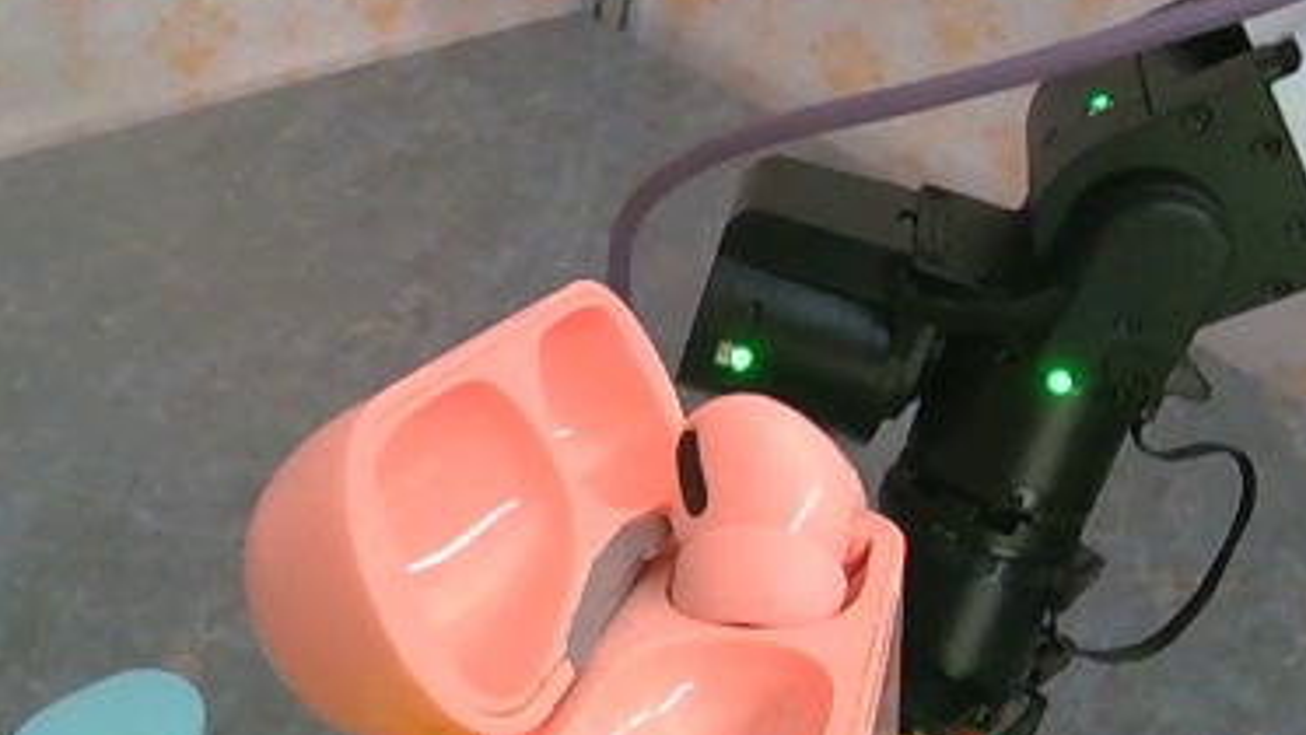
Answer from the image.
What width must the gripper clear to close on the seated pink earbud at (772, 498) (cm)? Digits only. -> 1.4
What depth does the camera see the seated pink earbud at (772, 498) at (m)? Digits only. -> 0.105
